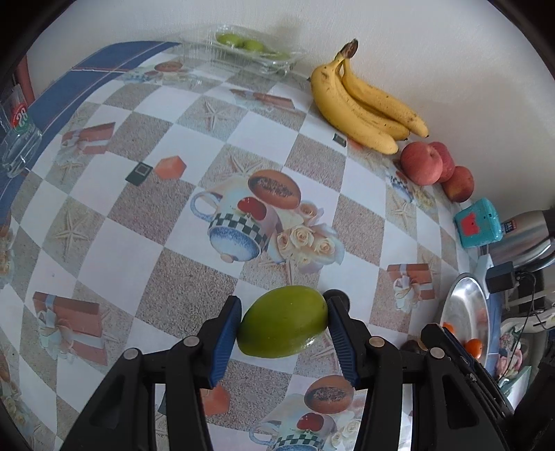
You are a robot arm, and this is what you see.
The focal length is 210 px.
Prompt: Could you figure out which of pixel column 329, row 227 and pixel column 369, row 129 is farther away? Use a full sentence.
Response: Checking pixel column 329, row 227 against pixel column 369, row 129, the farther from the camera turns out to be pixel column 369, row 129.

Prompt: Could you figure out which of pixel column 218, row 72 and pixel column 254, row 420 is farther away? Use a full sentence.
Response: Checking pixel column 218, row 72 against pixel column 254, row 420, the farther from the camera turns out to be pixel column 218, row 72.

Prompt: Could you figure out which of pixel column 405, row 124 and pixel column 282, row 329 is farther away? Use a full sentence.
Response: Checking pixel column 405, row 124 against pixel column 282, row 329, the farther from the camera turns out to be pixel column 405, row 124.

